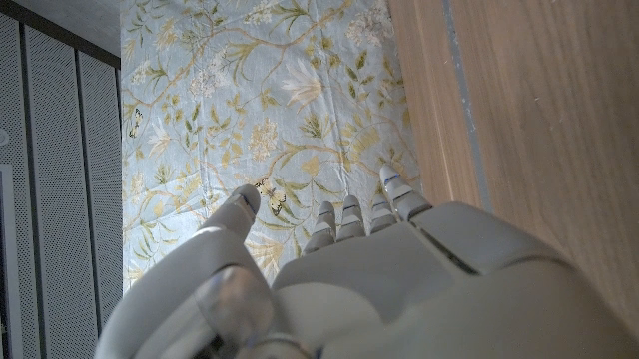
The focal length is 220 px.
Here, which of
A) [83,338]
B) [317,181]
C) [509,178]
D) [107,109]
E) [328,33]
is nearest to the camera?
[509,178]

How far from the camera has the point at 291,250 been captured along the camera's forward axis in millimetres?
475

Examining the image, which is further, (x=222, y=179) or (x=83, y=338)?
(x=83, y=338)

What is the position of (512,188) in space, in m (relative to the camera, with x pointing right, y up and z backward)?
(0.176, -0.004, -0.199)

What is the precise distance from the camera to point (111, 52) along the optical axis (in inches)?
54.70

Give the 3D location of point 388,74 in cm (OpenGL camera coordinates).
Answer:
(17.0, 23.3, -51.3)

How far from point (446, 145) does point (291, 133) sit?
315 mm

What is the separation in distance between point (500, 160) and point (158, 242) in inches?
27.92

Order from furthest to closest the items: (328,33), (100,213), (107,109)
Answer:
(107,109)
(100,213)
(328,33)

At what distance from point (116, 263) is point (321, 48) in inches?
57.26

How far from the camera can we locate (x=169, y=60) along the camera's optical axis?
2.153 feet

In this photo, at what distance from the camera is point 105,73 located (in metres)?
1.34

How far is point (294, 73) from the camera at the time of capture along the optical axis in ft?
1.77

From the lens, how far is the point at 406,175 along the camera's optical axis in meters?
0.49

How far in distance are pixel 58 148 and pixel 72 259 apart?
1.656 feet

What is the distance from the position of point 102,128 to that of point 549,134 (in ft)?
5.89

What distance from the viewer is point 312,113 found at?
0.52 m

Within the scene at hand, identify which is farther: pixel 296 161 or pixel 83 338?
pixel 83 338

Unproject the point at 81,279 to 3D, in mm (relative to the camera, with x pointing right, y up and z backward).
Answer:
(-1121, -421, -1075)

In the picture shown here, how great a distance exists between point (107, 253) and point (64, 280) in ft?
0.58

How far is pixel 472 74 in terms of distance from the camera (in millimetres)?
231

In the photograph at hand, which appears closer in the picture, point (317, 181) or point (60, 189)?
point (317, 181)

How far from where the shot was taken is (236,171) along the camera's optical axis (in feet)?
1.72
